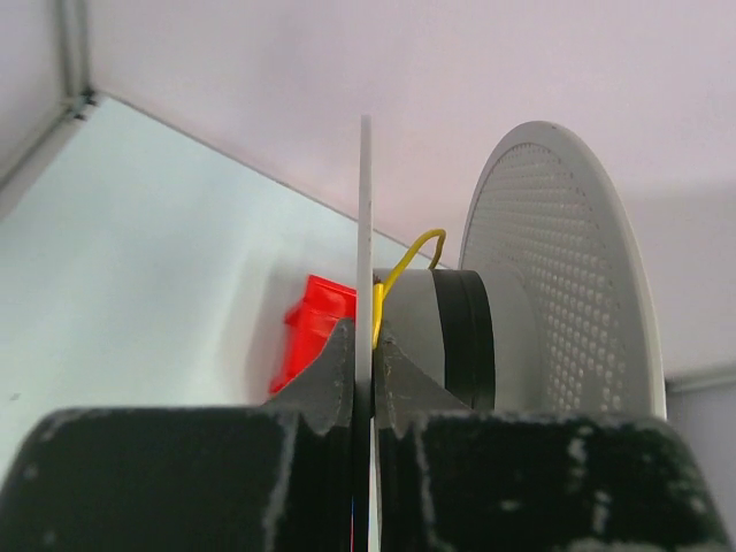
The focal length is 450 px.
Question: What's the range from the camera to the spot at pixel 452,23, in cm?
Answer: 43 centimeters

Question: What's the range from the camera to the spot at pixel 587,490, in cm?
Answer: 3 centimeters

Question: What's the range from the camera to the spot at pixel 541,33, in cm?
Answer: 42 centimeters

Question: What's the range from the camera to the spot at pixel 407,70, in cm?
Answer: 48 centimeters

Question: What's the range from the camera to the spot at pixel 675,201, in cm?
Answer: 56 centimeters

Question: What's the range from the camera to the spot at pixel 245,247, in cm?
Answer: 60 centimeters

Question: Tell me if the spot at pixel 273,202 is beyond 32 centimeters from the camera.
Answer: Yes

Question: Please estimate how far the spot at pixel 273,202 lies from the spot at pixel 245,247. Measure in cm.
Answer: 9 centimeters

